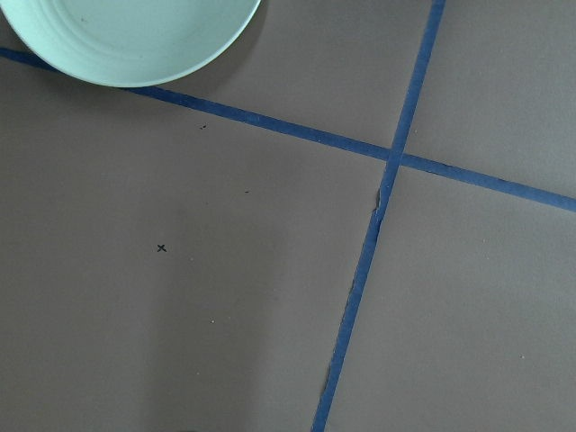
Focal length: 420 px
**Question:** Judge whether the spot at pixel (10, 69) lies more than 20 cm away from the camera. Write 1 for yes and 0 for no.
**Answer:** 1

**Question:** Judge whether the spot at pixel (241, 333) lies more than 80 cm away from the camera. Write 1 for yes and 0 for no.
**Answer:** 0

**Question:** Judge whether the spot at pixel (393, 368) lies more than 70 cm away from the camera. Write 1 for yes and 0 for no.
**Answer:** 0

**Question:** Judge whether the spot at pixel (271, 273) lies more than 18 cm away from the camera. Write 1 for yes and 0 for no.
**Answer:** 1

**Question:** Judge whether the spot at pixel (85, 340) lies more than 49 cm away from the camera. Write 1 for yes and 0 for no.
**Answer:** 0

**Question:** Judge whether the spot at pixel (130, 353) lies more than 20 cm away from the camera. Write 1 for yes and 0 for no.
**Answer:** 1

